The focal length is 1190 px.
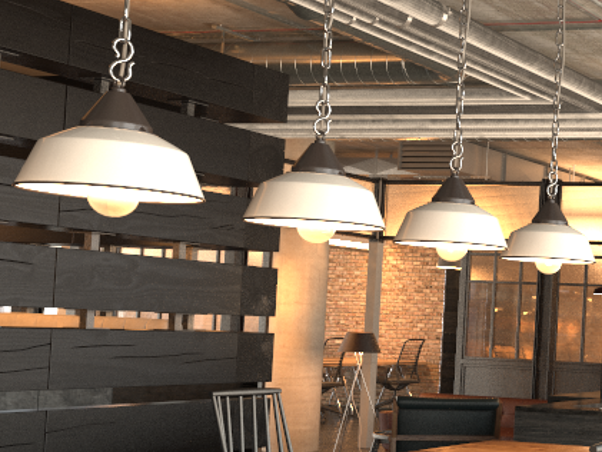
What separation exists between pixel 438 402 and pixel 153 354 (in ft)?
7.12

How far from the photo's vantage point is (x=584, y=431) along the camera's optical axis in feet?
22.7

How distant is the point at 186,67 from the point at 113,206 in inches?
172

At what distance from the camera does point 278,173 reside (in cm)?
783

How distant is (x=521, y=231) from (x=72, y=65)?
2910mm

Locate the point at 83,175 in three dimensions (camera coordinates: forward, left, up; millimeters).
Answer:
(2857, 403, 98)

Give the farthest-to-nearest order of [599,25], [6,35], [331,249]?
[331,249], [599,25], [6,35]

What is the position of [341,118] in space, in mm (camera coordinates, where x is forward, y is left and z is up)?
(9089, -267, 759)

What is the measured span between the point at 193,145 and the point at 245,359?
1258 mm

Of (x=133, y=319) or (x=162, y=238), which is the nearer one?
(x=162, y=238)

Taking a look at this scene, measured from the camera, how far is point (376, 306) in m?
13.0

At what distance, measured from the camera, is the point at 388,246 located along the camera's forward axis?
1876 cm

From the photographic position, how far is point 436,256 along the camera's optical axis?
18.2 metres

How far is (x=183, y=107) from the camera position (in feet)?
24.6

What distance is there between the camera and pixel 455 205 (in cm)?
398

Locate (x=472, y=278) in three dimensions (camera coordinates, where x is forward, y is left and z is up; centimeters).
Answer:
(1354, -172, -55)

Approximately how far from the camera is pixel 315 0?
19.7ft

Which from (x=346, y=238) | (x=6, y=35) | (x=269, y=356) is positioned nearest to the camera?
(x=6, y=35)

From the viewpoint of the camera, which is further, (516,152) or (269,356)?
(516,152)

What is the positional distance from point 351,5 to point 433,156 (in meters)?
6.51

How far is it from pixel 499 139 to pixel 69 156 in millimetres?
7058

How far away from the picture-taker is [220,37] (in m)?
8.76

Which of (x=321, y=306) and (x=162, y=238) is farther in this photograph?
(x=321, y=306)
